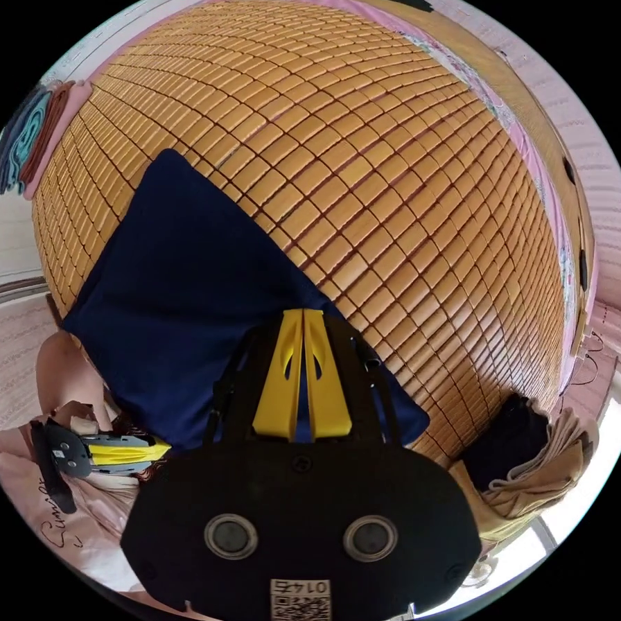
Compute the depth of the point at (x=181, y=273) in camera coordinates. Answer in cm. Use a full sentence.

The z-distance from the camera to the point at (x=181, y=273) is 12.7 centimeters.

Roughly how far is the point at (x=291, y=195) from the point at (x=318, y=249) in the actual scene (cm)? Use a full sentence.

From the point at (x=291, y=195) to the point at (x=318, y=249) it is 4.5 centimeters.

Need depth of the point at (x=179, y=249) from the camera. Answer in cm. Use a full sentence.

The distance from the camera to the point at (x=179, y=249) is 12.4 centimeters.

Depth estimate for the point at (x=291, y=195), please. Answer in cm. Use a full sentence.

The camera sees the point at (x=291, y=195) at a depth of 12.8 centimeters.

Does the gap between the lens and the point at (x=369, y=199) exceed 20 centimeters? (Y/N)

N.

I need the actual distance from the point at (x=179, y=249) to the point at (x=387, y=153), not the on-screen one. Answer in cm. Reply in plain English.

Straight-line distance, the point at (x=179, y=249) to the point at (x=387, y=153): 18.2 centimeters.

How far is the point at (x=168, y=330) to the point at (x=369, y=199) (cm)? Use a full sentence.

Taking depth into account, the point at (x=168, y=330) and the point at (x=369, y=199) are 19.2 centimeters apart.

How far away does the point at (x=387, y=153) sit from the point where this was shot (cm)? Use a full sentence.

The z-distance from the camera to the point at (x=387, y=153) is 12.2 centimeters.

